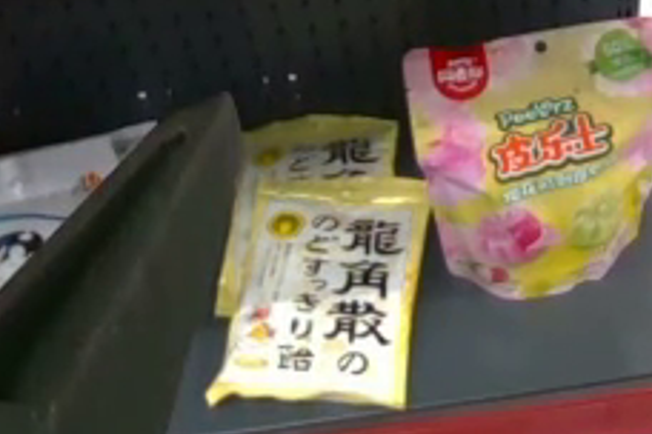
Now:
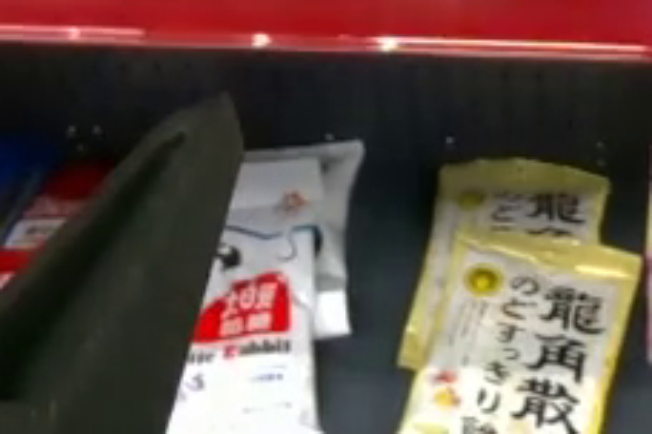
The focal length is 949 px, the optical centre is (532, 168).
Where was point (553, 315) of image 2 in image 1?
[355, 244]
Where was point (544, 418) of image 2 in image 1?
[356, 333]
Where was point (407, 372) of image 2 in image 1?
[224, 320]
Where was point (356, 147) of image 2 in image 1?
[150, 126]
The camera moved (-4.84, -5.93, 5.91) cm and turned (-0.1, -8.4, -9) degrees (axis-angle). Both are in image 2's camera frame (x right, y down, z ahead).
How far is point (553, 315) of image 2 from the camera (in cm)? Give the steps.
Same point in image 1: (355, 244)
Lens distortion: small
Without the rotation = (355, 244) rotated by (0.1, 8.4, 9) degrees = (486, 224)
Parallax in y = 224 - 315 = -91 px
Pixels from centre = 224 - 168 = 56 px
Depth = (focal length * move down - pixels from centre * move ahead) / parallax = (949 * (-5.93) - 56 * 5.91) / (-91) = (-5627.57 - 330.96) / (-91) = -5958.53 / (-91) = 65.5 cm
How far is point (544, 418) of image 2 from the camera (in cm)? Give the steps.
Same point in image 1: (356, 333)
Lens distortion: small
Without the rotation = (356, 333) rotated by (0.1, 8.4, 9) degrees = (474, 310)
Parallax in y = 310 - 418 = -108 px
Pixels from centre = 310 - 168 = 142 px
Depth = (focal length * move down - pixels from centre * move ahead) / parallax = (949 * (-5.93) - 142 * 5.91) / (-108) = (-5627.57 - 839.22) / (-108) = -6466.79 / (-108) = 59.9 cm
